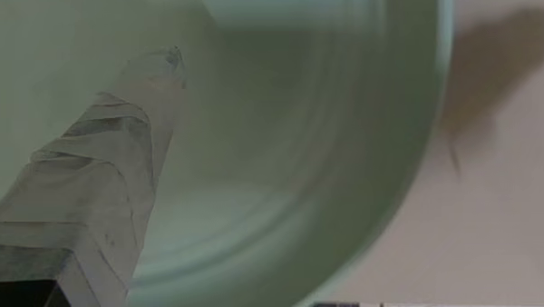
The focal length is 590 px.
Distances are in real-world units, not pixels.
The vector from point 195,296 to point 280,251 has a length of 3.1 centimetres.
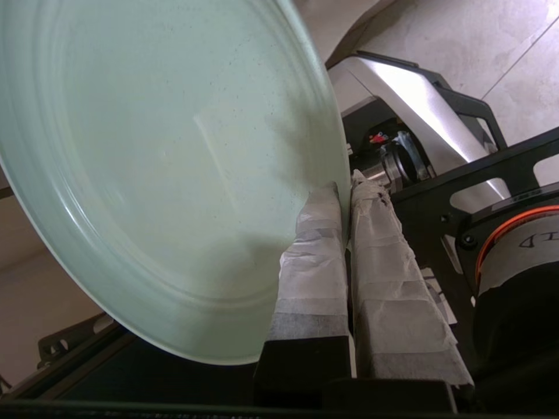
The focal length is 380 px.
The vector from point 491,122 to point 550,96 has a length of 25.7 centimetres.
